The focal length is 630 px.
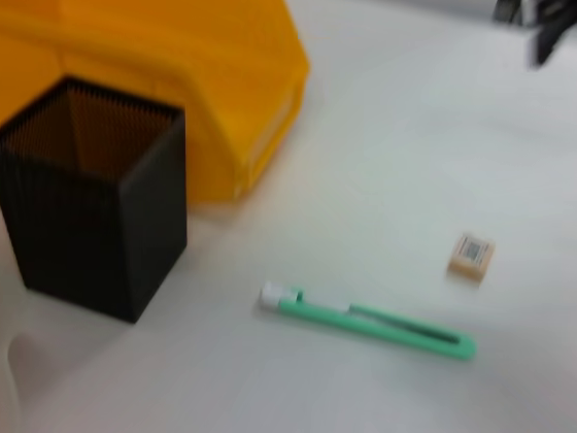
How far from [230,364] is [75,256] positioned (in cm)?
10.1

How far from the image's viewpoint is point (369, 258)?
0.416 metres

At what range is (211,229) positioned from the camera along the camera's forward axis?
0.421m

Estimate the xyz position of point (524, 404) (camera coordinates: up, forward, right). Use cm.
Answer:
(-10.3, 34.6, 13.0)

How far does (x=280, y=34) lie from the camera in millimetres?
461

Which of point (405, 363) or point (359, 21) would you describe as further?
point (359, 21)

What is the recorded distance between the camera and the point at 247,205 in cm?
44.2

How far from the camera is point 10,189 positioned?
0.305 m

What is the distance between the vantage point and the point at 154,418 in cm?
32.0

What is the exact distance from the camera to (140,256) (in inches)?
13.10

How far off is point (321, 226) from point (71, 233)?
0.177 m

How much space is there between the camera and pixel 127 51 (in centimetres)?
35.2

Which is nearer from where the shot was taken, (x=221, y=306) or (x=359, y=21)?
(x=221, y=306)

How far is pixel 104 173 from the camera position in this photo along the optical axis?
0.376 m

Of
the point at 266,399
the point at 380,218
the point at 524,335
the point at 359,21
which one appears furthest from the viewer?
the point at 359,21

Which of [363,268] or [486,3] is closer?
[363,268]

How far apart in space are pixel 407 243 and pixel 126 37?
0.271 metres

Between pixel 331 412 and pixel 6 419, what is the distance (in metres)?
0.162

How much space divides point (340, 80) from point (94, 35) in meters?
0.271

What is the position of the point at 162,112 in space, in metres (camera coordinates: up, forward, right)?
(0.055, 0.337, -0.067)

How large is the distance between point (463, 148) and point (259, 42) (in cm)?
18.7

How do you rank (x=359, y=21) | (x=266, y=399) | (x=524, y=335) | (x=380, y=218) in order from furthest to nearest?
(x=359, y=21)
(x=380, y=218)
(x=524, y=335)
(x=266, y=399)

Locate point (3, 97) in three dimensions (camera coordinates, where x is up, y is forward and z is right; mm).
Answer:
(79, 419, -188)
